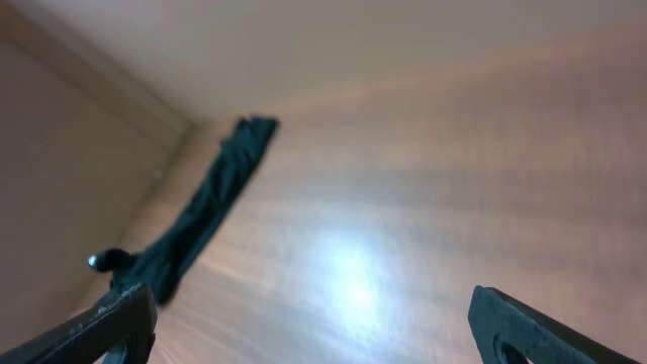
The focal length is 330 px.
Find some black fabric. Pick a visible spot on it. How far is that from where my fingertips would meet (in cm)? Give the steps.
Where the fingertips would meet: at (319, 301), depth ≈ 9.5 cm
Black fabric: at (156, 267), depth ≈ 58.7 cm
Forward = object depth - fingertip depth = 58.7 - 9.5 = 49.2 cm
Right of the fingertips ≈ -29.5 cm
Down from the fingertips ≈ 12.1 cm
Total distance = √(forward² + right² + down²) = √(49.2² + (-29.5)² + 12.1²) = 58.6 cm
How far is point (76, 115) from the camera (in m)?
0.83
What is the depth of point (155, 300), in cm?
56.7
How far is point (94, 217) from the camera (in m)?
0.85
